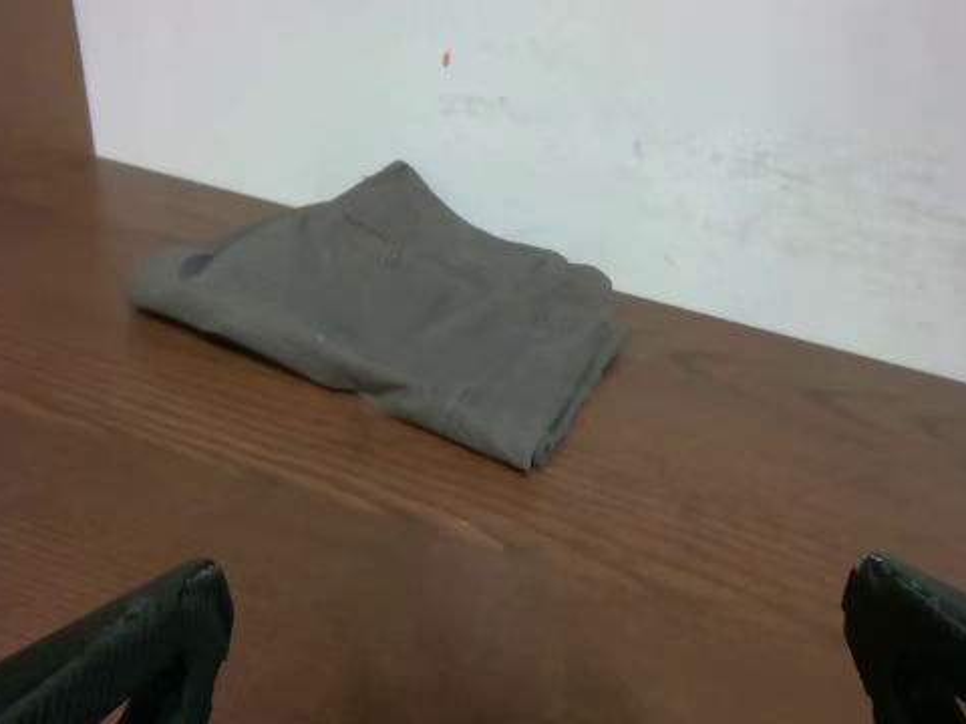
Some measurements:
the cloth at (435, 318) lateral offset from jaws (cm; count right as positive):
-7
measured depth of the cloth at (435, 318) (cm):
44
